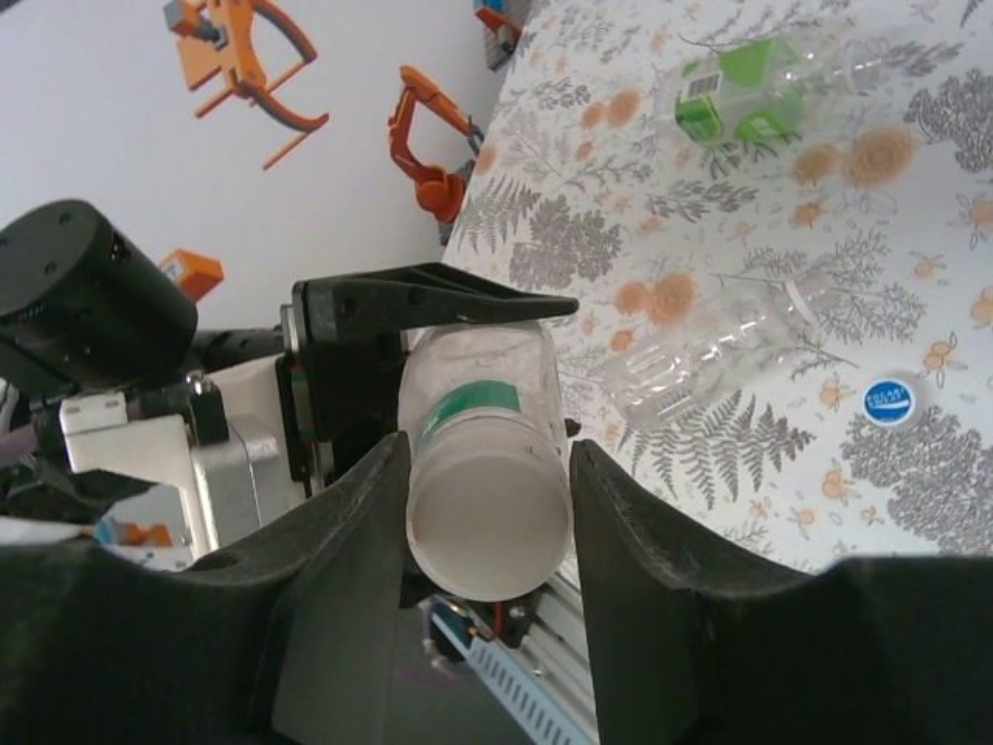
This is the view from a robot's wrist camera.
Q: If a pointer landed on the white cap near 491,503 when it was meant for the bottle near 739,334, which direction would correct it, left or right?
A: Right
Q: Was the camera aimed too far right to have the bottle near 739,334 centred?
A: No
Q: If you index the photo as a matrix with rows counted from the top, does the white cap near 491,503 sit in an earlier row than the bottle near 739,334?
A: No
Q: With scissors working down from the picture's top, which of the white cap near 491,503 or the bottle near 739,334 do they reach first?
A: The bottle
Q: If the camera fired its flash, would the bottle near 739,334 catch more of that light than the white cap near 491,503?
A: No
